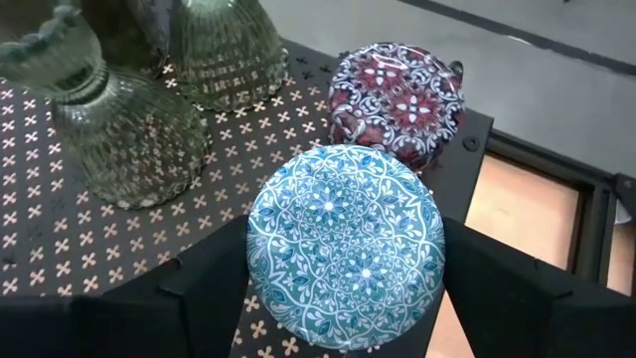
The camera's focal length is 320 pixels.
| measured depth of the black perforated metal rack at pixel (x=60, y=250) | 6 in |
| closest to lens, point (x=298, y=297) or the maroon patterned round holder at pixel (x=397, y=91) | Point (x=298, y=297) |
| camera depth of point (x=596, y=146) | 51 in |
